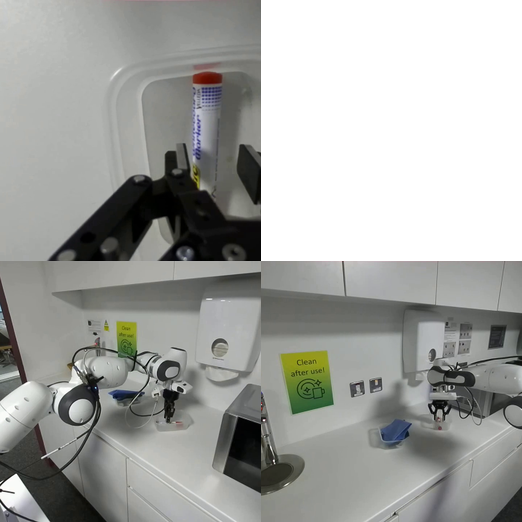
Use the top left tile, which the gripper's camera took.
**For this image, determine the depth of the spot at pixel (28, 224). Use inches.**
It's 9.8 inches away.

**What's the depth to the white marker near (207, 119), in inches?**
6.6 inches or so.

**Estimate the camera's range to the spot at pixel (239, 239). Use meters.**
The spot at pixel (239, 239) sits about 0.076 meters away.

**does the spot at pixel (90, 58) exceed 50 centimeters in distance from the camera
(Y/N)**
N.

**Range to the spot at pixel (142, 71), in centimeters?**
About 19.7 centimeters.

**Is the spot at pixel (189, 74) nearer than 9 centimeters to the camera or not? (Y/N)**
N.

